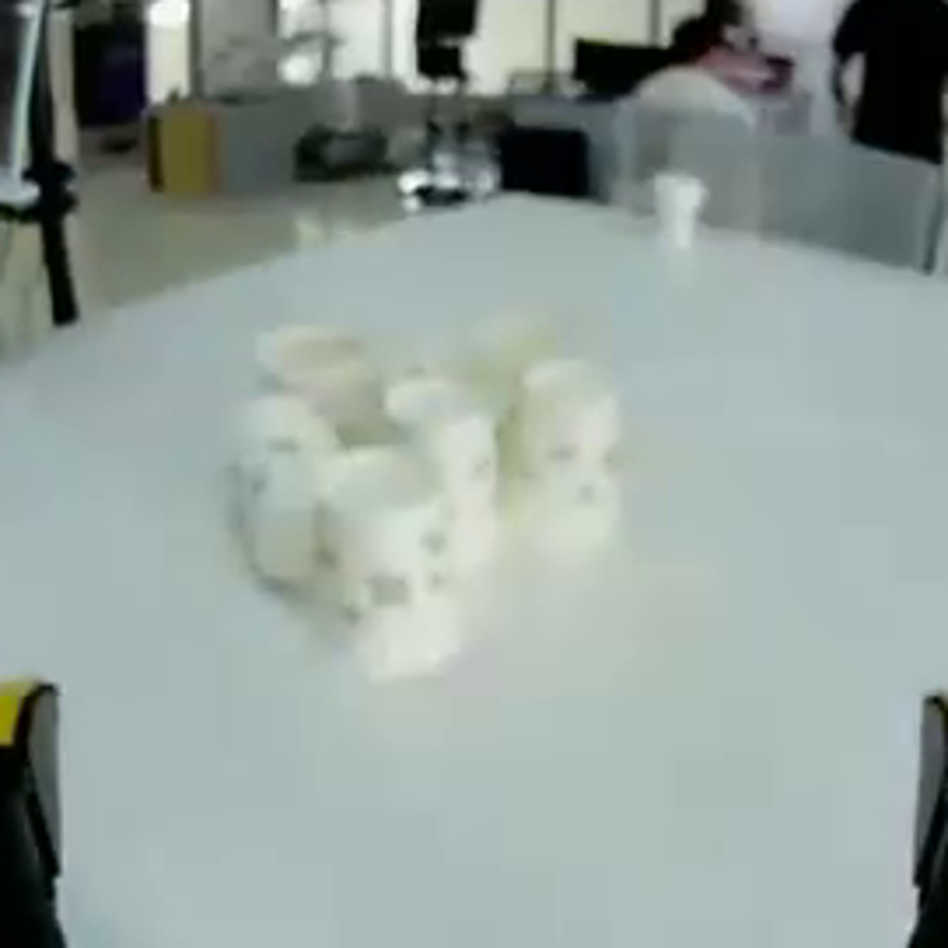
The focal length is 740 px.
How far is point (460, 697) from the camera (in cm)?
29.7
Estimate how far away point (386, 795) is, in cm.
24.8
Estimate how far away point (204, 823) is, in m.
0.227
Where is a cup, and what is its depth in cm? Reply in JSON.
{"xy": [386, 519], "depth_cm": 28.7}
